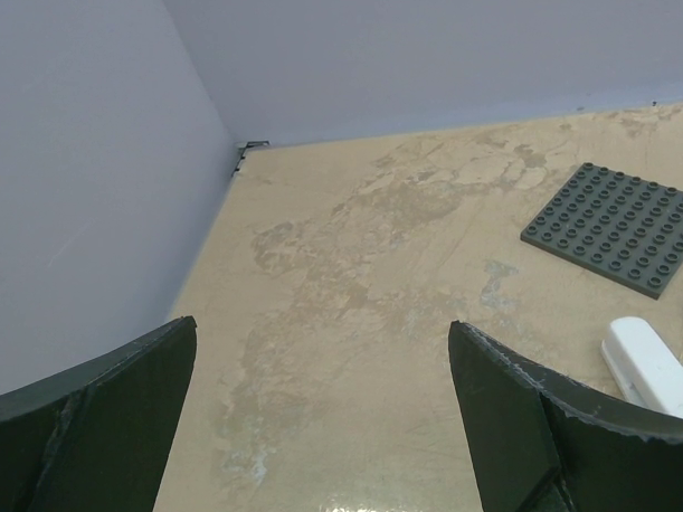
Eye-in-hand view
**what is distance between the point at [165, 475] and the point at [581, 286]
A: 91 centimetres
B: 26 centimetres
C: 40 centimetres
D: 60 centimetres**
C

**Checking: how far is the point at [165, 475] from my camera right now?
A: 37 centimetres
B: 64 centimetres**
A

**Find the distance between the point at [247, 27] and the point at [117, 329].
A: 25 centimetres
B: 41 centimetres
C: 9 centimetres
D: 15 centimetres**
B

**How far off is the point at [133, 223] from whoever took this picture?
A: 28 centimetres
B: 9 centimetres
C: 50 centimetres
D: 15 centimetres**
C

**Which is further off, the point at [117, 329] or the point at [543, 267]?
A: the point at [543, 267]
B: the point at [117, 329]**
B

